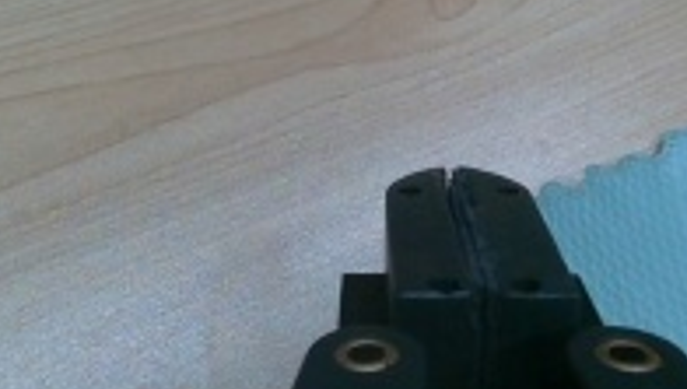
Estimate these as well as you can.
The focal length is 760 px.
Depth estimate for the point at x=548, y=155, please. 155mm
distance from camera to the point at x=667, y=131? 161mm
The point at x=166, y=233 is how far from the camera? 141mm
